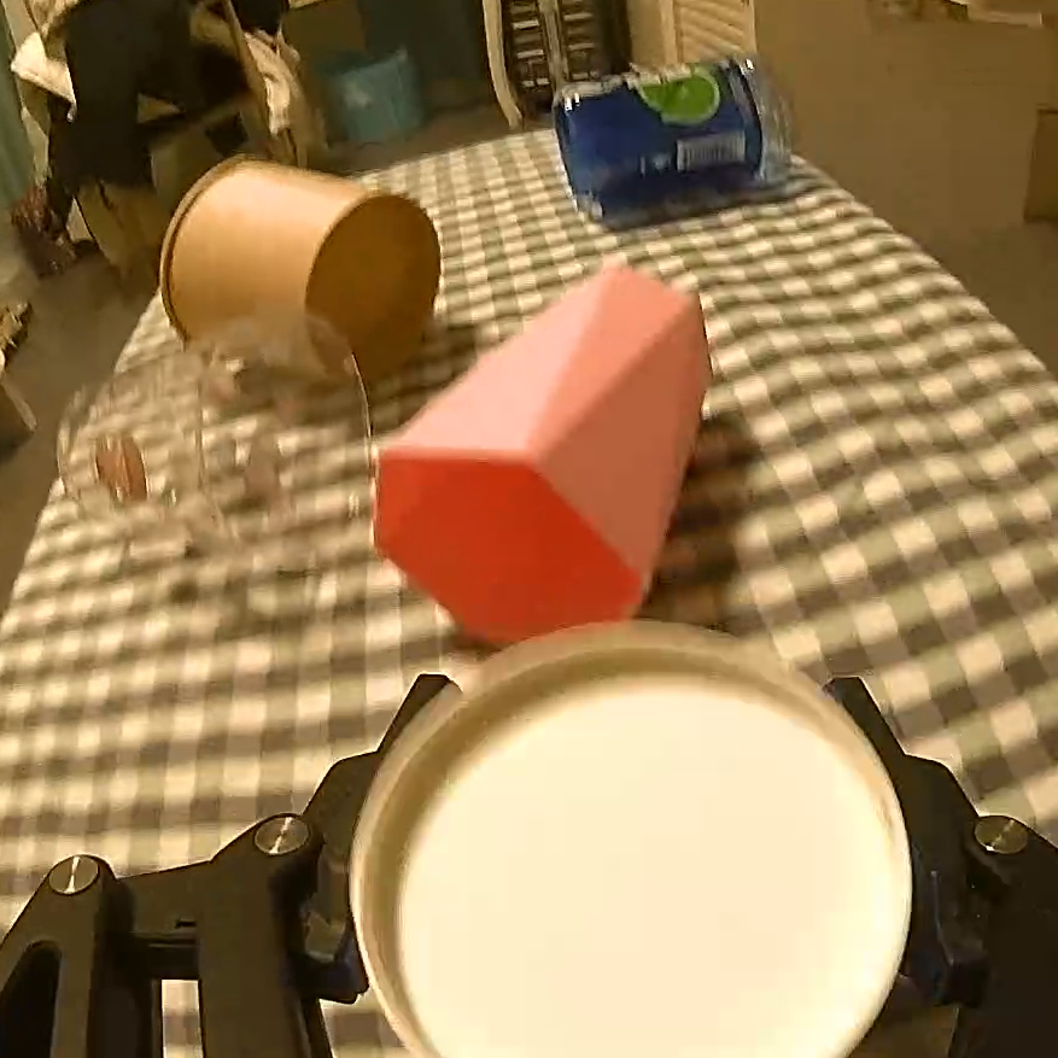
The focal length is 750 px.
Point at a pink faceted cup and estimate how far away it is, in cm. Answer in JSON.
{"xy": [548, 461], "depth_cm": 13.7}
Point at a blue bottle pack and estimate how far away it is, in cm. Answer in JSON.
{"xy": [674, 141], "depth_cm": 31.8}
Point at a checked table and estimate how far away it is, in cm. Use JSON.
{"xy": [964, 545], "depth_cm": 18.0}
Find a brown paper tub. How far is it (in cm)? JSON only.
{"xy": [300, 268], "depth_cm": 22.0}
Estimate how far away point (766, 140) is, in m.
0.330
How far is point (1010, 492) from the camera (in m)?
0.192
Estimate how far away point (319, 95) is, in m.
2.079
